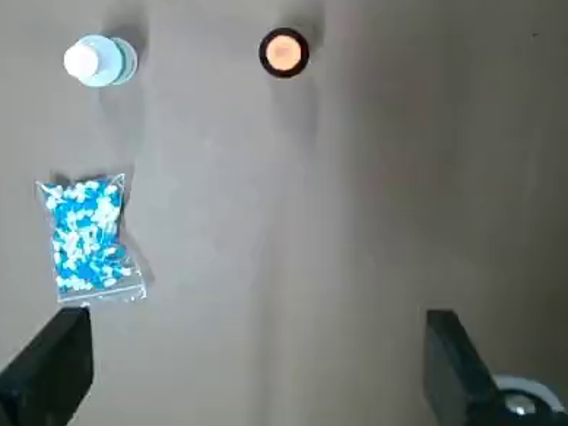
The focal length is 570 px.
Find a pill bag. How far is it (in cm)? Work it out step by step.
Location: (95, 266)
Endpoints: (80, 181), (102, 298)
Apparent span = √((102 - 80)² + (298 - 181)²) = 119 px
True span ≈ 12.7 cm
Distance from the camera = focal length × true span / apparent span = 570 × 12.7 / 119 = 60.8 cm
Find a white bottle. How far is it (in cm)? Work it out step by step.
Location: (100, 60)
Endpoints: (101, 35), (101, 86)
Apparent span = 86 - 35 = 51 px
True span ≈ 4.5 cm
Distance from the camera = focal length × true span / apparent span = 570 × 4.5 / 51 = 50.3 cm
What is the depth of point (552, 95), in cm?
57.4
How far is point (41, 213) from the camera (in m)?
0.584
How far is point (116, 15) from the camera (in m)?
0.560
